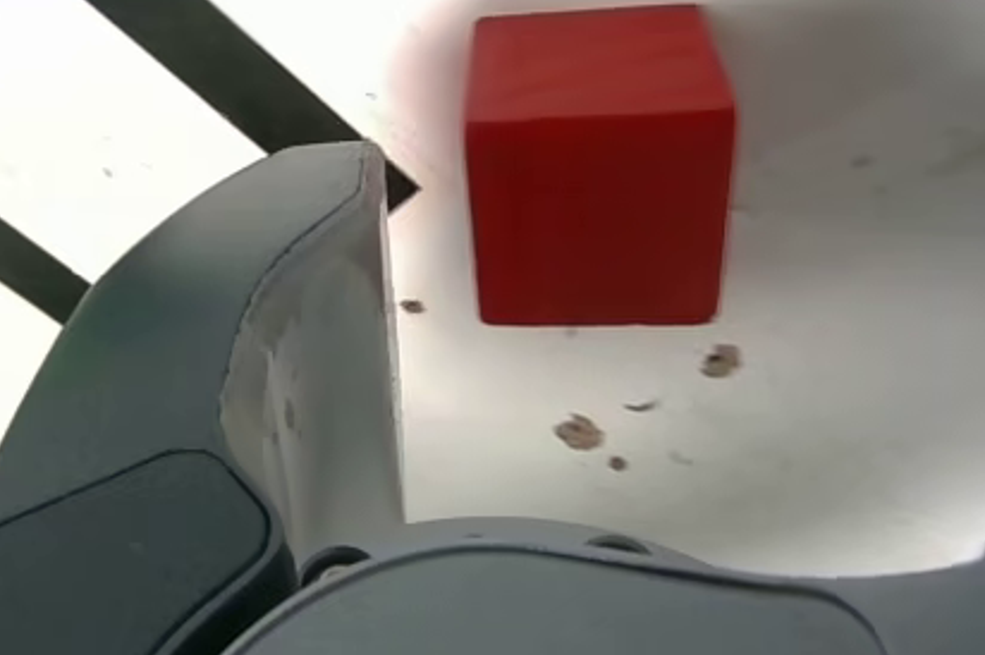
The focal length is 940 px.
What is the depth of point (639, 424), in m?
0.227
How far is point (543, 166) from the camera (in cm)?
14.2
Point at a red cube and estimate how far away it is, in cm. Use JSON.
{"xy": [598, 118], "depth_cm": 13.6}
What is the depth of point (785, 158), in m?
0.179
